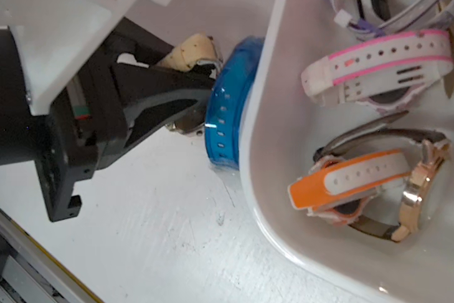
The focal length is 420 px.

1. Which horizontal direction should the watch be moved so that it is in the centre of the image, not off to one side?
left
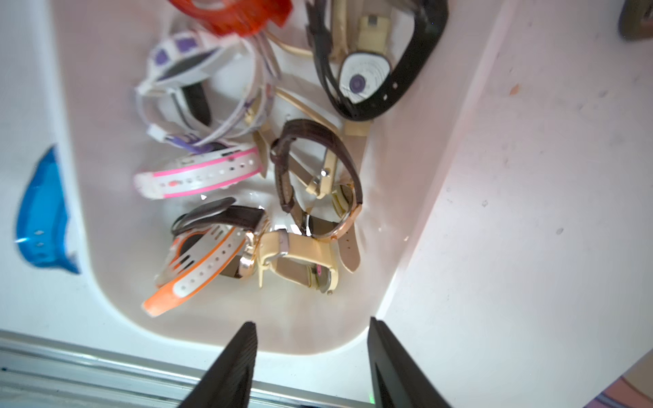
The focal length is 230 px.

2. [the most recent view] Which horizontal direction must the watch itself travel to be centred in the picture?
right
